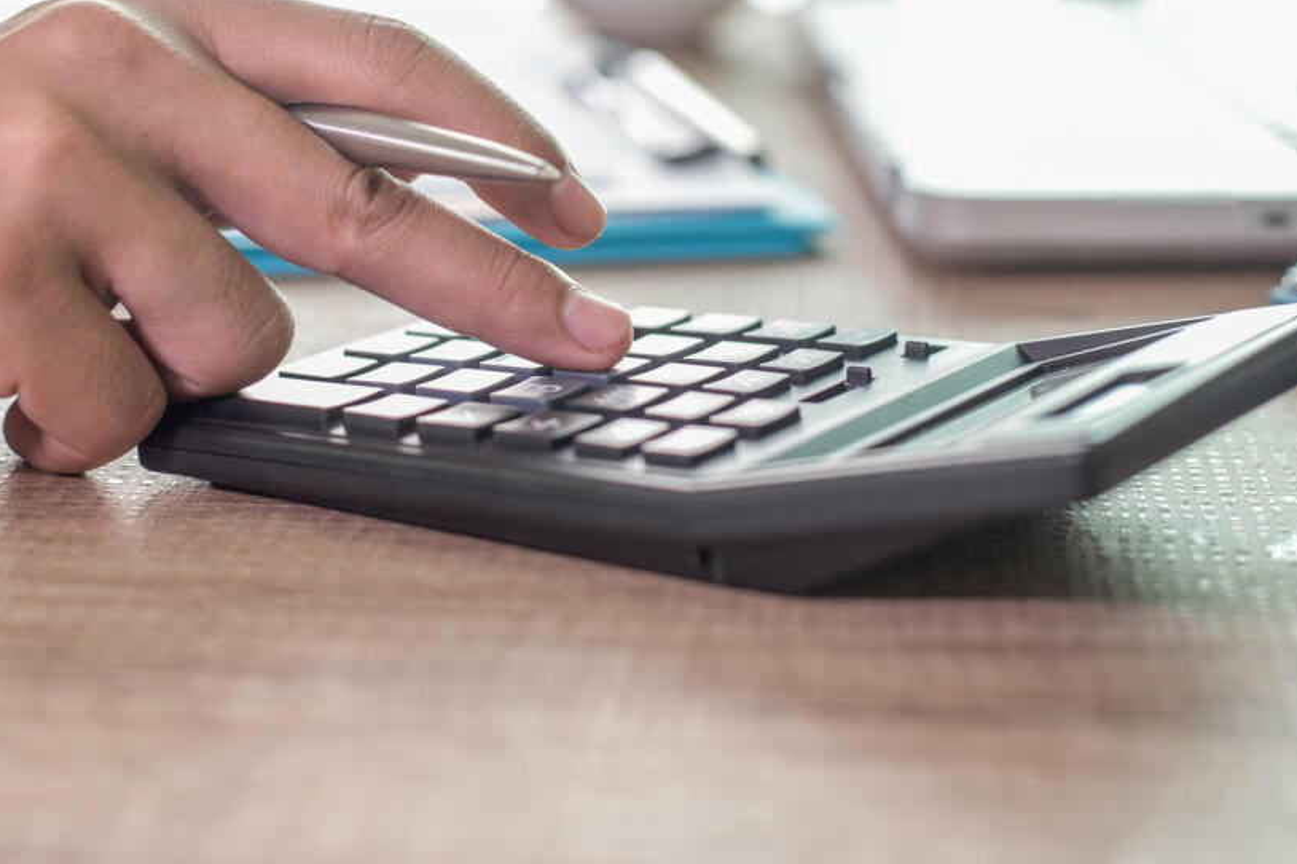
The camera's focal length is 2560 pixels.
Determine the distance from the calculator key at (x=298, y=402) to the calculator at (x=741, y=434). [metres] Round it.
My estimate is 0.08 m.
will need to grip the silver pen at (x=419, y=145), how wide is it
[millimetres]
roughly 8 mm
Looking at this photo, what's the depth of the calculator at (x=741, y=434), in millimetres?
About 378 mm from the camera.
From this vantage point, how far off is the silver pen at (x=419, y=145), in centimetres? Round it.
42 cm, roughly.
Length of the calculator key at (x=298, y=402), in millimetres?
About 24 mm.
